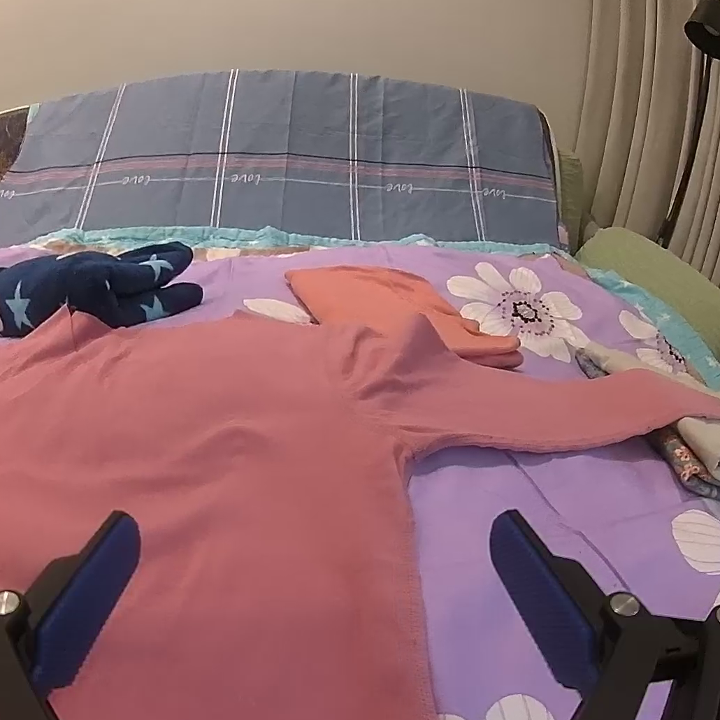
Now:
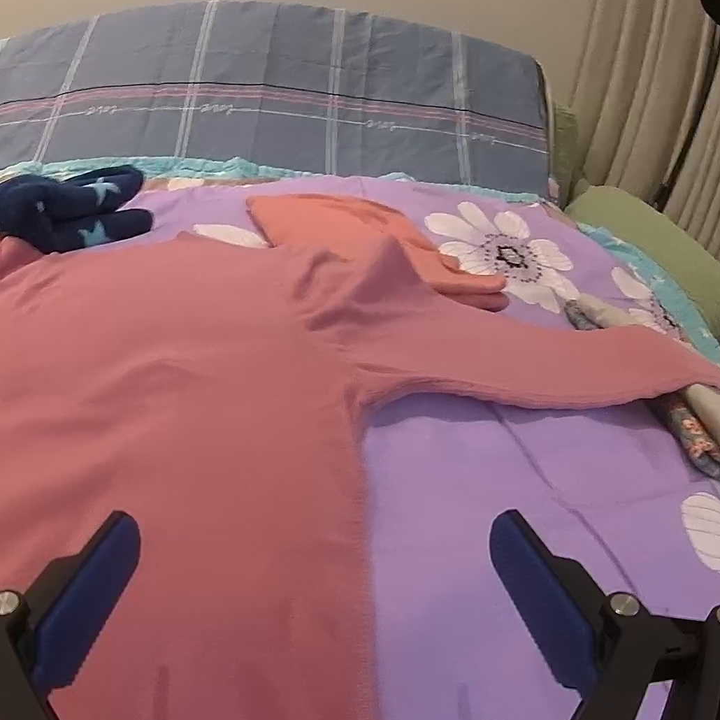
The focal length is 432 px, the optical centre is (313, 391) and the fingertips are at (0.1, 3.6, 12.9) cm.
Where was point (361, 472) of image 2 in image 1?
[409, 510]
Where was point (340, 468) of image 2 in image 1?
[391, 509]
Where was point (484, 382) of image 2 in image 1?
[501, 433]
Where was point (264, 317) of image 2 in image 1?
[320, 390]
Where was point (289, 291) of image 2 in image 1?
[339, 367]
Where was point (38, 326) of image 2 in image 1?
[120, 396]
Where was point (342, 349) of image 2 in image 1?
[387, 415]
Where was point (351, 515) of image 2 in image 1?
[402, 542]
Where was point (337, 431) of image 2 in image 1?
[388, 481]
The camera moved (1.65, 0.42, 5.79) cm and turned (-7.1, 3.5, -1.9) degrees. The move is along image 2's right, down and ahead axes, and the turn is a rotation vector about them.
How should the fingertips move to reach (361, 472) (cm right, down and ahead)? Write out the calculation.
Match in image 1: (409, 510)
Lens distortion: too large to triangulate
Depth by eye ≈ 18.0 cm
Right of the camera = (x − centre x) × depth / focal length = (361 − 313) × 18.0 / 432 = 2.0 cm
Down from the camera = (y − centre y) × depth / focal length = (472 − 391) × 18.0 / 432 = 3.4 cm
From the fingertips = (right, down, depth) − fingertips = (2.0, 3.4, 18.0) − (0.1, 3.6, 12.9) = (1.9, -0.2, 5.1) cm
Would closing now pinch that exact spot? no
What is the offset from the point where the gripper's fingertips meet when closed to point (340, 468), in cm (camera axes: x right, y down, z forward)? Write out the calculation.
Match in image 1: (391, 509)
Lens distortion: too large to triangulate
Depth by eye ≈ 18.1 cm
Right of the camera = (x − centre x) × depth / focal length = (340 − 313) × 18.1 / 432 = 1.1 cm
Down from the camera = (y − centre y) × depth / focal length = (468 − 391) × 18.1 / 432 = 3.2 cm
From the fingertips = (right, down, depth) − fingertips = (1.1, 3.2, 18.1) − (0.1, 3.6, 12.9) = (1.0, -0.4, 5.2) cm
Would closing now pinch that exact spot? no
